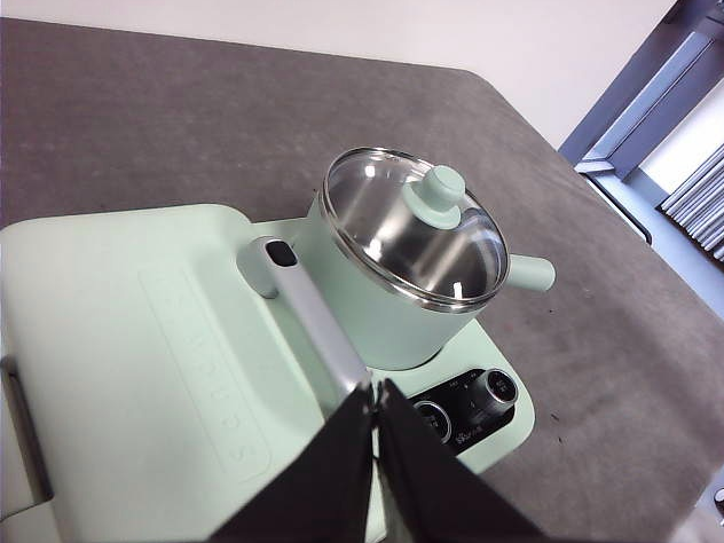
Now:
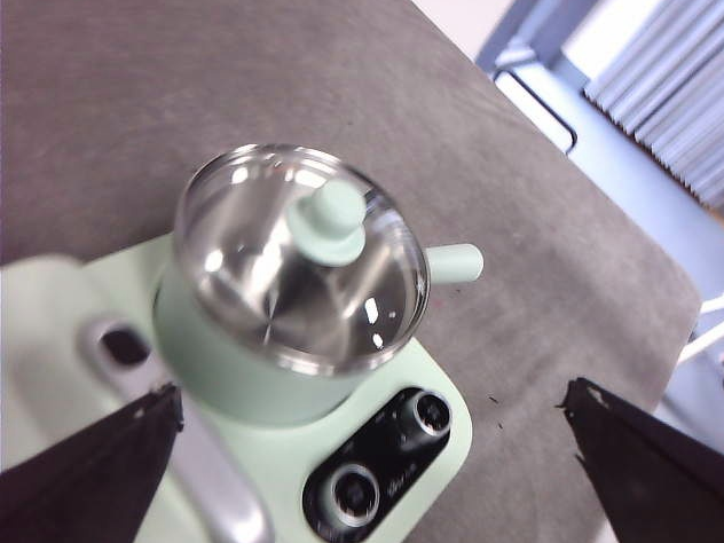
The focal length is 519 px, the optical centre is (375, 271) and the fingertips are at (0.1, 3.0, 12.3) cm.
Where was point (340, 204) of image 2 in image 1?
[447, 180]
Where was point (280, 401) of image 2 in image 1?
[383, 335]
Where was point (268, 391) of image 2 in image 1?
[374, 317]
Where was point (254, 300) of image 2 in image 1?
[373, 245]
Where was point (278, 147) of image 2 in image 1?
[398, 153]
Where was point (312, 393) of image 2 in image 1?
[407, 332]
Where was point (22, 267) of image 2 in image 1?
[204, 205]
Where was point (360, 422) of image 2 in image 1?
[436, 382]
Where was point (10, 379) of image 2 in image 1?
[194, 267]
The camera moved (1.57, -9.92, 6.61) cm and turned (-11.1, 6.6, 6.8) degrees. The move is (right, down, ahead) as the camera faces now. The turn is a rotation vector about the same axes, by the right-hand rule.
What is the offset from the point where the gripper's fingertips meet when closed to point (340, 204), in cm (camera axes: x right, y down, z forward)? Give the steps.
Match in image 1: (447, 180)
Lens distortion: small
Corrected for the turn = (447, 180) rotated by (11.1, -6.6, -6.8) degrees = (371, 68)
Parallax in y = 68 - 204 = -136 px
Pixels from centre = 68 - 271 = -203 px
Depth = (focal length * move down - pixels from centre * move ahead) / parallax = (519 * (-9.92) - (-203) * 6.61) / (-136) = (-5148.48 - (-1341.83)) / (-136) = -3806.65 / (-136) = 28.0 cm
Right of the camera = (x - centre x) * depth / focal length = (340 - 375) * 28.0 / 519 = -1.9 cm
Down from the camera = (y - centre y) * depth / focal length = (204 - 271) * 28.0 / 519 = -3.6 cm
From the fingertips = (right, down, depth) - fingertips = (-1.9, -3.6, 28.0) - (0.1, 3.0, 12.3) = (-2.0, -6.6, 15.7) cm
Would closing now pinch that exact spot? no
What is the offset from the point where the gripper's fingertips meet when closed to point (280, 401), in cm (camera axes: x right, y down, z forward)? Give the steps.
Match in image 1: (383, 335)
Lens distortion: small
Corrected for the turn = (383, 335) rotated by (11.1, -6.6, -6.8) degrees = (325, 236)
Parallax in y = 236 - 401 = -165 px
Pixels from centre = 236 - 271 = -35 px
Depth = (focal length * move down - pixels from centre * move ahead) / parallax = (519 * (-9.92) - (-35) * 6.61) / (-165) = (-5148.48 - (-231.35)) / (-165) = -4917.13 / (-165) = 29.8 cm
Right of the camera = (x - centre x) * depth / focal length = (280 - 375) * 29.8 / 519 = -5.5 cm
Down from the camera = (y - centre y) * depth / focal length = (401 - 271) * 29.8 / 519 = 7.5 cm
From the fingertips = (right, down, depth) - fingertips = (-5.5, 7.5, 29.8) - (0.1, 3.0, 12.3) = (-5.6, 4.5, 17.5) cm
Would closing now pinch that exact spot? no
